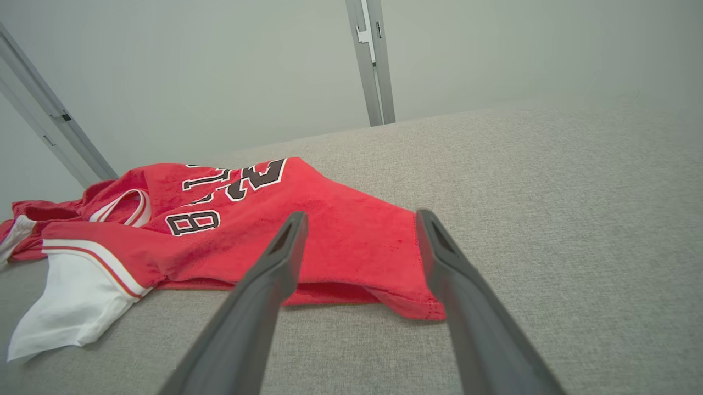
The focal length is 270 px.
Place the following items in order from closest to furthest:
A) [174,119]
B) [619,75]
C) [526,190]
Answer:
[526,190] → [619,75] → [174,119]

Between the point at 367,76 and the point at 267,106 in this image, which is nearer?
the point at 367,76

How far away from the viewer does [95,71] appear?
2.530ft

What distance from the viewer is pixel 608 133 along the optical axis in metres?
0.310

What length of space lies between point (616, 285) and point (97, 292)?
42.6cm

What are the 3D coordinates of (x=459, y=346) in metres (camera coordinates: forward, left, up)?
(0.070, -0.028, -0.039)

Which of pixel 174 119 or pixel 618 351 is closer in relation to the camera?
pixel 618 351

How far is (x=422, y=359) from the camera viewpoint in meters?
0.171

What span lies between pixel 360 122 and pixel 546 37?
48.8cm

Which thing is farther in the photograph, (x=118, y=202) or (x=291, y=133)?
(x=291, y=133)

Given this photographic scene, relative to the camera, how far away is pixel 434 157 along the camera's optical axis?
335 mm

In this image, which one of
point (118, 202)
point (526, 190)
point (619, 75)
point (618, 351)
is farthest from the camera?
point (619, 75)

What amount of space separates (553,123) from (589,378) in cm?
31.8

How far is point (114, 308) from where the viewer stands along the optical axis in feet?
0.792

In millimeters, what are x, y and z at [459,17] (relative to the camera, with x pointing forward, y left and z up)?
(614, -251, 412)

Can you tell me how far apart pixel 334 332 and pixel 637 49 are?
90.2 cm

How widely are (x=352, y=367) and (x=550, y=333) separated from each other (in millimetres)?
127

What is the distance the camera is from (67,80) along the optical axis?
0.791 m

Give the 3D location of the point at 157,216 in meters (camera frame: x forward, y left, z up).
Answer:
(0.302, 0.218, -0.024)

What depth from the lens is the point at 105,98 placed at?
821 millimetres

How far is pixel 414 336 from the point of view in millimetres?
181

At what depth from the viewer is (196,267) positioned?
238 millimetres

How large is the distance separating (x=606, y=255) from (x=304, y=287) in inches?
8.80
